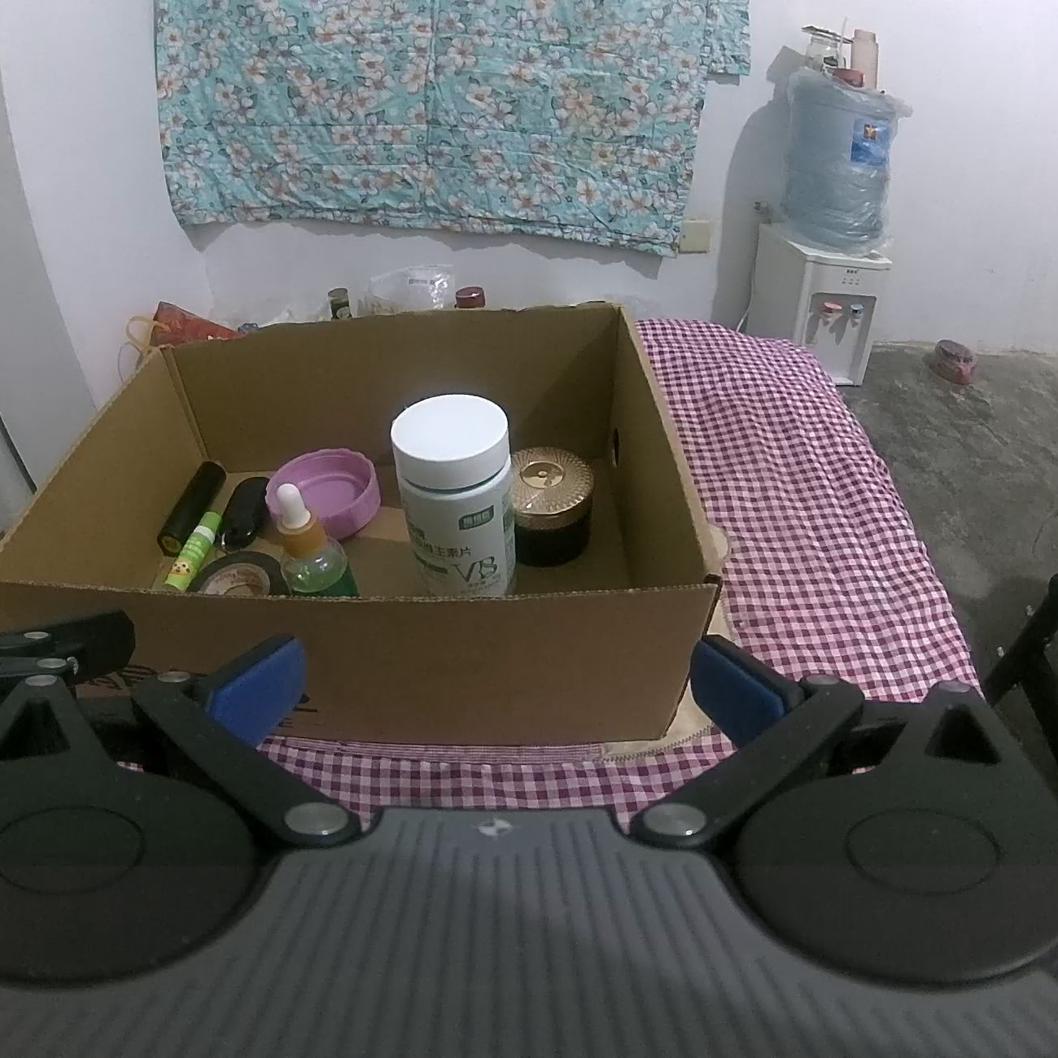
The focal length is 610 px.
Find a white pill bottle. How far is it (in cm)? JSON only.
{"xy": [448, 442], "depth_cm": 25.7}
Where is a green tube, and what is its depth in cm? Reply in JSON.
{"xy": [200, 541], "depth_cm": 42.0}
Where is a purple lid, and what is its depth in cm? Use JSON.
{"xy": [335, 483], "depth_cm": 44.5}
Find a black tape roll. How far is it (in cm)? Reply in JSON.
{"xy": [250, 574], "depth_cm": 37.9}
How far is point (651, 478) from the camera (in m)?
0.279
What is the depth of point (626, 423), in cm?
34.2
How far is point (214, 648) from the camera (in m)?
0.217
